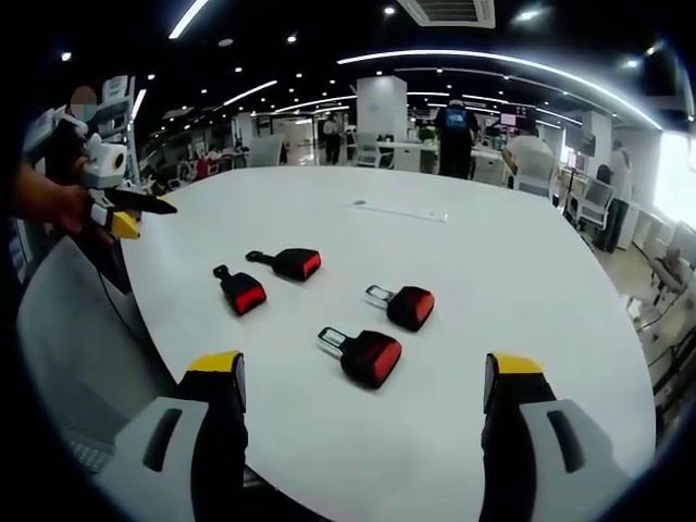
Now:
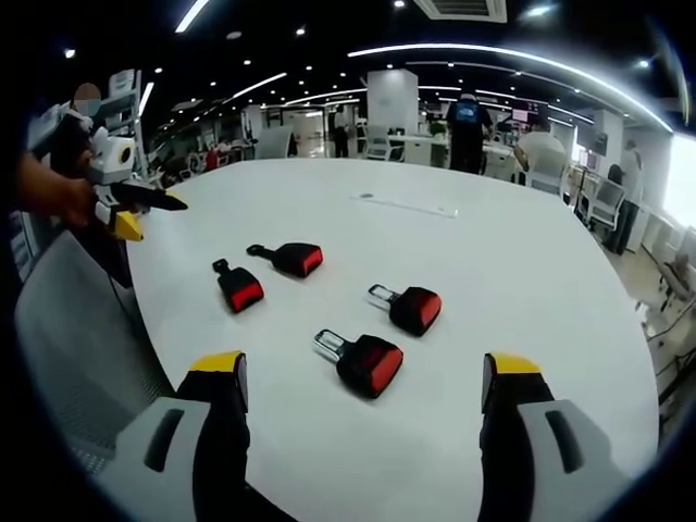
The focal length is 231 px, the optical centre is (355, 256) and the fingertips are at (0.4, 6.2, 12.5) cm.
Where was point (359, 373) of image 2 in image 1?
[363, 366]
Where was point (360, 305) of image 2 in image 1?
[358, 304]
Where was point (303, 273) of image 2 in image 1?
[303, 277]
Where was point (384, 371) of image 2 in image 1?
[385, 363]
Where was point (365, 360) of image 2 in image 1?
[367, 353]
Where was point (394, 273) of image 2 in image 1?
[388, 276]
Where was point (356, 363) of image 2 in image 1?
[359, 357]
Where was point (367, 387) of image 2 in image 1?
[370, 378]
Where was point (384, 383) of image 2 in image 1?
[385, 374]
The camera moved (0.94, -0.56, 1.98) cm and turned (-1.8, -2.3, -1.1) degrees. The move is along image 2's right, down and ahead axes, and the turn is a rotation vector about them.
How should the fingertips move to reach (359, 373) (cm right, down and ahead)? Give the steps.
In image 1: (363, 366)
Lens distortion: too large to triangulate
Depth by eye: about 18.3 cm
Right of the camera: about 0.4 cm
Down from the camera: about 10.3 cm
From the fingertips = (right, down, depth) - fingertips = (0.4, 10.3, 18.3) - (0.4, 6.2, 12.5) = (0.0, 4.1, 5.8) cm
Between the fingers? no
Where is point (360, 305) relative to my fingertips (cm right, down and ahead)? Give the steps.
In image 1: (358, 304)
Lens distortion: small
Without the rotation = (358, 304) rotated by (1.8, 2.3, 1.1) degrees = (366, 297)
Parallax in y = 297 - 305 = -8 px, too small to triangulate
Depth by eye: about 29.2 cm
Right of the camera = (x - centre x) * depth / focal length = (360 - 355) * 29.2 / 231 = 0.6 cm
Down from the camera = (y - centre y) * depth / focal length = (305 - 256) * 29.2 / 231 = 6.2 cm
From the fingertips = (right, down, depth) - fingertips = (0.6, 6.2, 29.2) - (0.4, 6.2, 12.5) = (0.2, 0.0, 16.7) cm
Between the fingers? no
